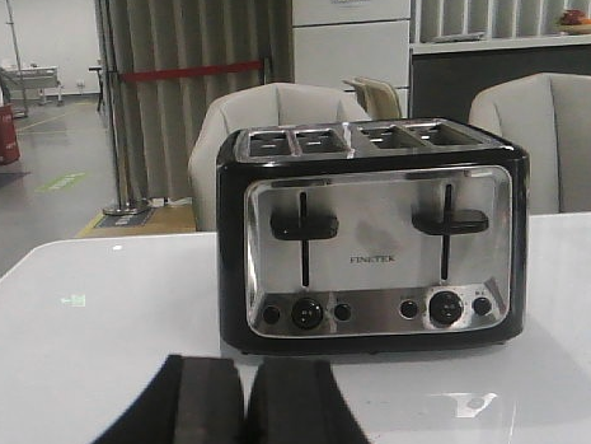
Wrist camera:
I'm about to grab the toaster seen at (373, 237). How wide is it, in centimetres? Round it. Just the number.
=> 25
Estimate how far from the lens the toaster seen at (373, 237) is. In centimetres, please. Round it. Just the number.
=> 51
